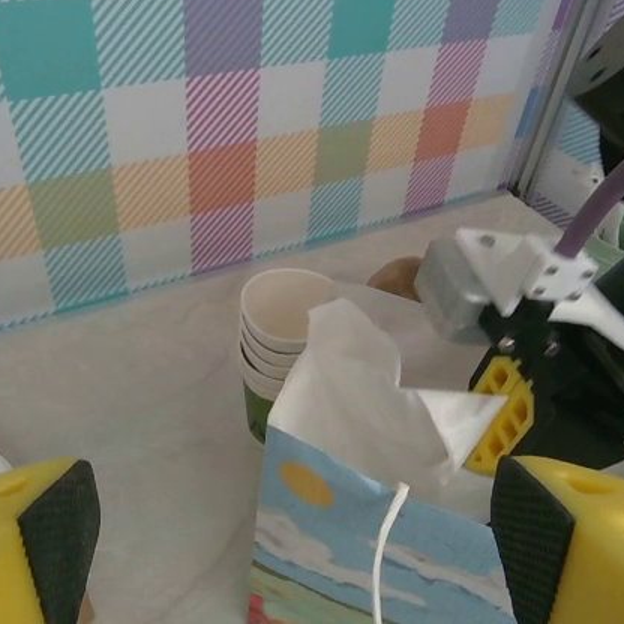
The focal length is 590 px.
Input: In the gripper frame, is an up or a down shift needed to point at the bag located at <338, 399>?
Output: down
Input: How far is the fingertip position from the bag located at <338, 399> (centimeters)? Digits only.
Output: 19.6
